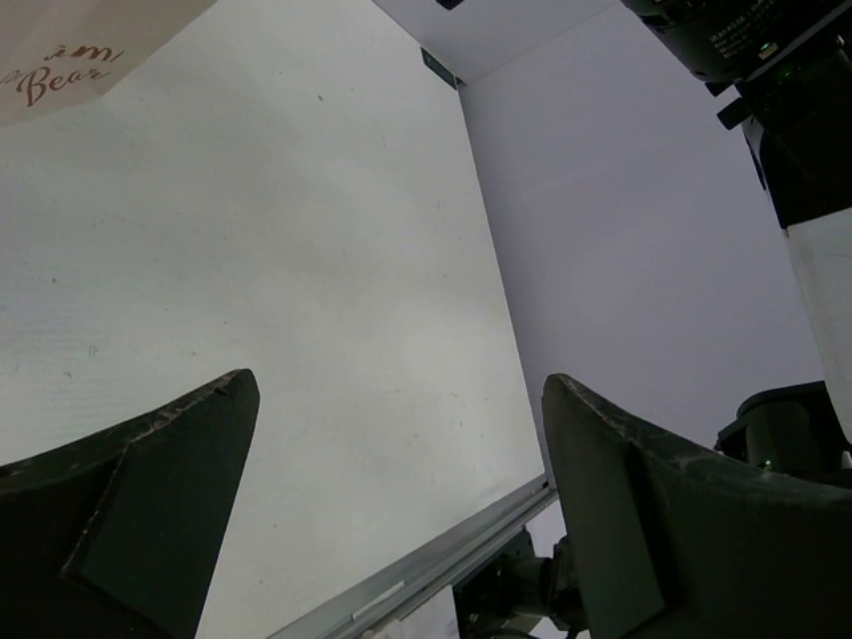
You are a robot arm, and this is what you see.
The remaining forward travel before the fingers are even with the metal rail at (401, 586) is 0.03 m.
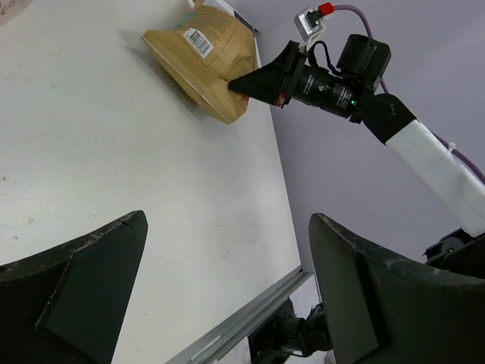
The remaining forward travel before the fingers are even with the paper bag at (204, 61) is 0.35 m.
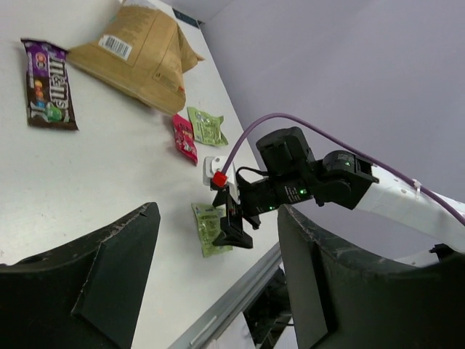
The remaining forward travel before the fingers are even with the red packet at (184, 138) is 0.34 m.
